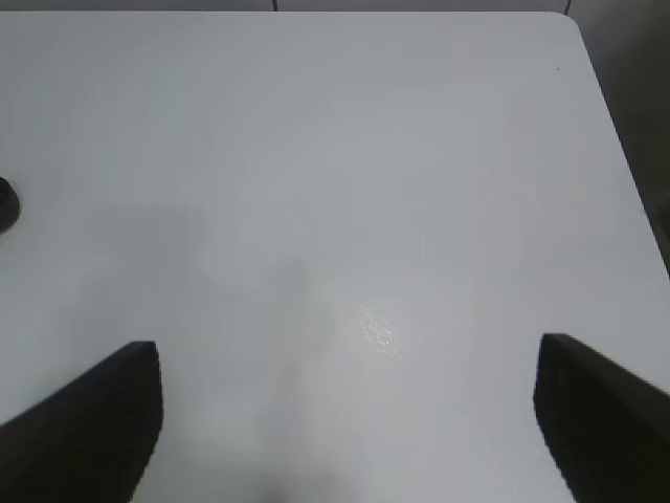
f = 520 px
Q1. in the picture how much farther away the spot at (317, 196) is than the spot at (76, 285)
A. 175 millimetres
B. 61 millimetres
C. 296 millimetres
D. 104 millimetres
A1. B

Q2. Let me know the depth of the spot at (269, 297).
A. 765 millimetres
B. 1498 millimetres
C. 200 millimetres
D. 391 millimetres
A2. D

Q3. How much distance separates the camera from the spot at (657, 385)?
A. 144 millimetres
B. 91 millimetres
C. 228 millimetres
D. 361 millimetres
A3. D

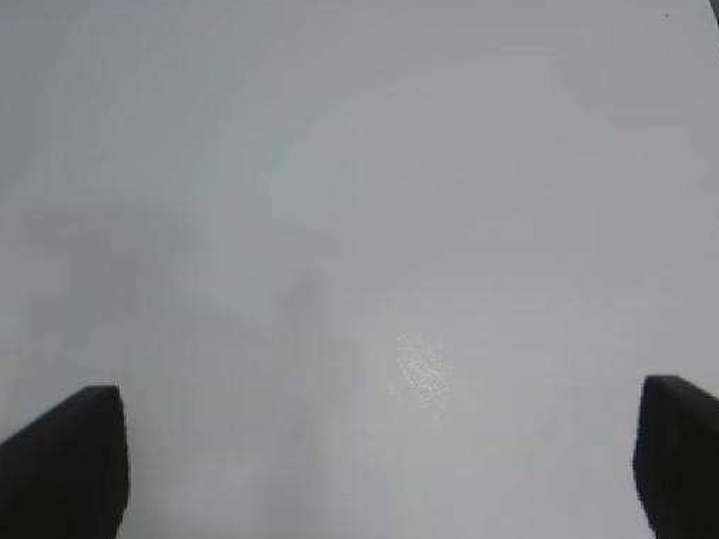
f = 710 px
Q4. in the picture how much farther away the spot at (254, 69) is than the spot at (580, 218)
A. 40 millimetres
B. 69 millimetres
C. 24 millimetres
A4. B

Q5. Let me know the depth of the spot at (412, 257).
A. 248 millimetres
B. 421 millimetres
C. 145 millimetres
A5. B

Q6. How much distance separates the camera from the spot at (308, 253)?
A. 227 millimetres
B. 421 millimetres
A6. B

